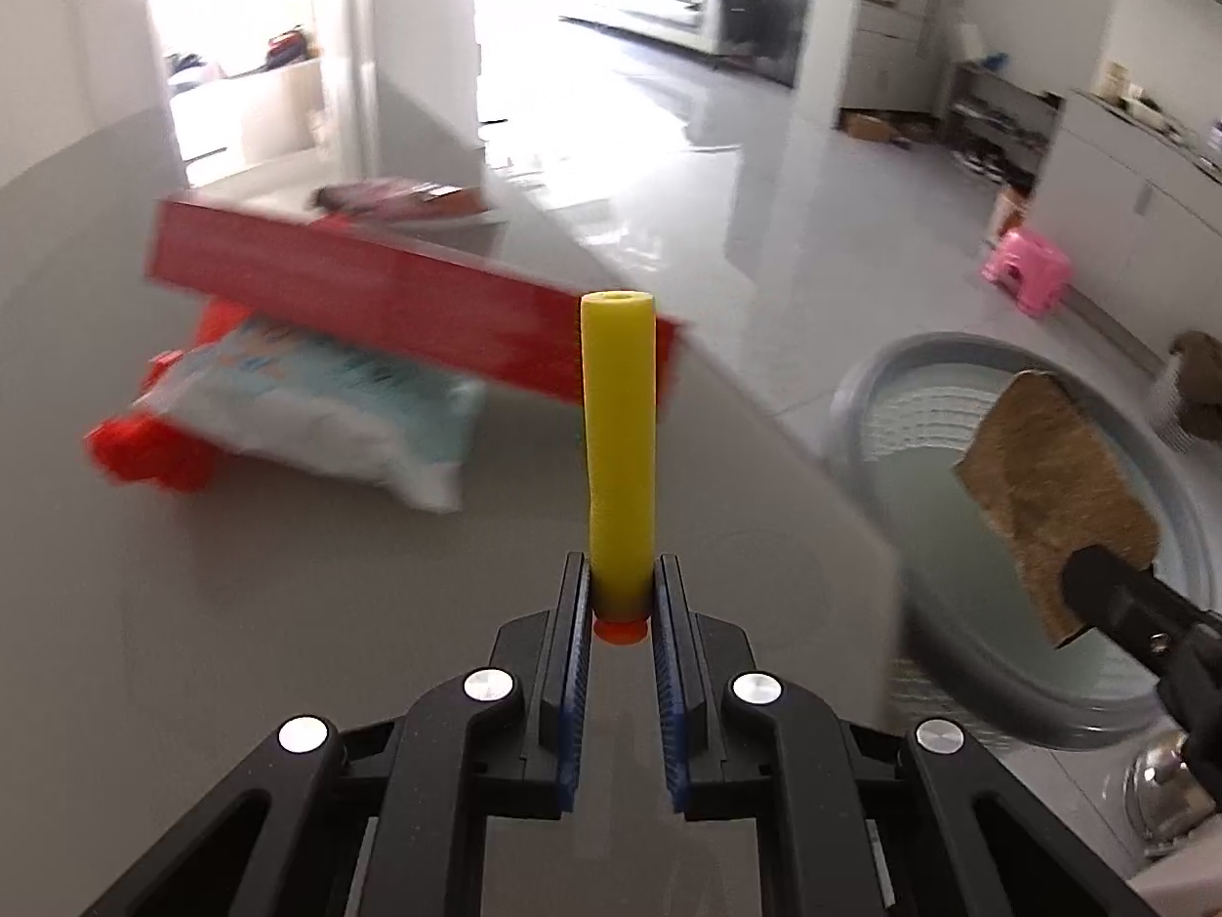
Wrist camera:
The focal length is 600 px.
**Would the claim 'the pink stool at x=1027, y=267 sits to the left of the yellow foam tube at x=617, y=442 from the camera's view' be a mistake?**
Yes.

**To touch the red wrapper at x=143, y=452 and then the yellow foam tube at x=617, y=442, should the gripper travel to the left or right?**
Right.

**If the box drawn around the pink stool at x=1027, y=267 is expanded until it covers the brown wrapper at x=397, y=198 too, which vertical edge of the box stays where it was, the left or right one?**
Right.

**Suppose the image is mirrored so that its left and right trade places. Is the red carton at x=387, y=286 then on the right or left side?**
Right.

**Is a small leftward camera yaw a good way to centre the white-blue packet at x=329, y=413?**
Yes.

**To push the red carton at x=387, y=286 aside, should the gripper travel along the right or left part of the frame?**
Left.

